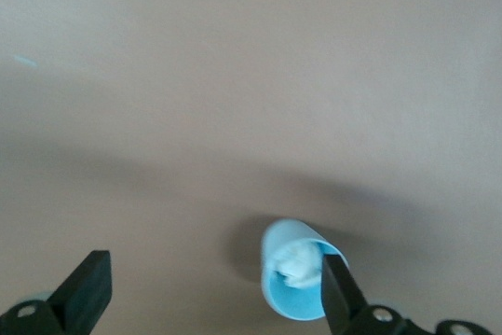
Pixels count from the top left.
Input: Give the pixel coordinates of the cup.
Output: (291, 283)
